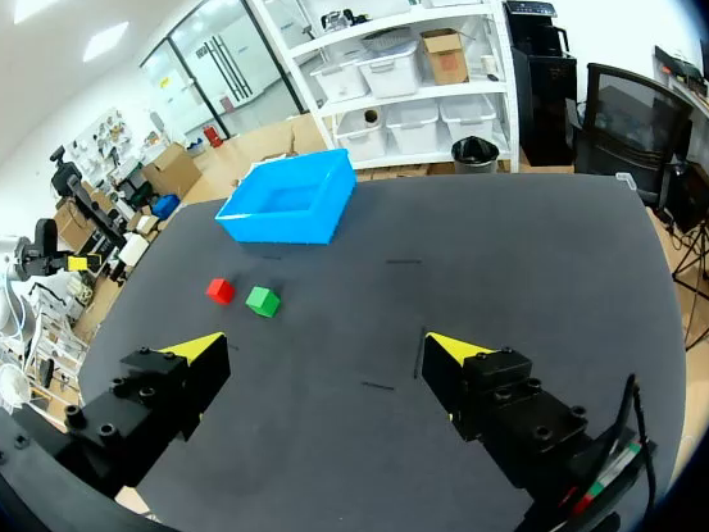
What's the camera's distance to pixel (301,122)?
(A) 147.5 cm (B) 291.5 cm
B
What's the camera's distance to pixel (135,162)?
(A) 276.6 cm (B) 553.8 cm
A
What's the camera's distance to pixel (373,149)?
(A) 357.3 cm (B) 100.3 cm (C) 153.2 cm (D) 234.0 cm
C
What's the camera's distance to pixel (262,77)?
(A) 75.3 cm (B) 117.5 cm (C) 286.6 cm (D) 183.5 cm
C
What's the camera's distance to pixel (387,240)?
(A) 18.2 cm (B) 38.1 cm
B
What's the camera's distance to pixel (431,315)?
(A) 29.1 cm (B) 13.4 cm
A
